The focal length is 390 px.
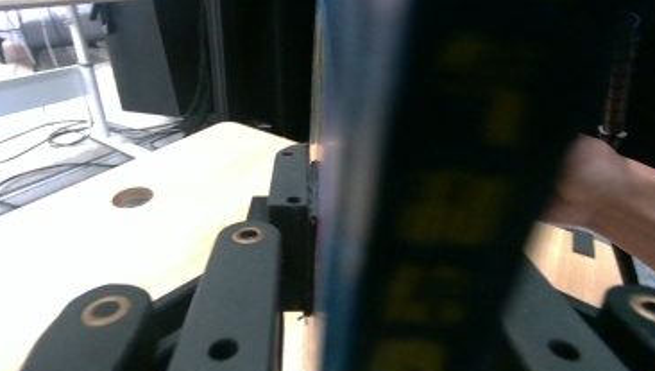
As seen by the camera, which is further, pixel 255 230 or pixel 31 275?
pixel 31 275

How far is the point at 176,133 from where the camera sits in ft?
6.66

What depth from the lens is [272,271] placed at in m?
0.07

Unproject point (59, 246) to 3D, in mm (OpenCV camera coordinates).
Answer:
(-279, 63, 394)

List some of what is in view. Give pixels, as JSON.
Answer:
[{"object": "book", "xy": [439, 192]}]

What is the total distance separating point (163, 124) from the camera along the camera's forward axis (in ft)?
6.96

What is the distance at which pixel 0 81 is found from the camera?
59.64 inches

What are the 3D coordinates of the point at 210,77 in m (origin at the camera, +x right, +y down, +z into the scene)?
(-0.518, -0.474, 1.696)

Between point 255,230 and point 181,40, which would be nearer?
point 255,230

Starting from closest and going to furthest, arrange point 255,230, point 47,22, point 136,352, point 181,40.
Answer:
point 136,352 → point 255,230 → point 181,40 → point 47,22

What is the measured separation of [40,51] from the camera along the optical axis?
2.29 m

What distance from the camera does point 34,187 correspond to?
158.1 centimetres

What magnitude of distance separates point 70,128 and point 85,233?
2.02 m

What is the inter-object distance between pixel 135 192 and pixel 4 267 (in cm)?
15.5

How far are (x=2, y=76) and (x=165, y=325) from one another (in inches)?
140.33

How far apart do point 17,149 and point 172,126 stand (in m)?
0.73

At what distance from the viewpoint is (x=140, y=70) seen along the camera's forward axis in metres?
1.82

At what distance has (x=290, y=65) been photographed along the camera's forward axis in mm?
1532
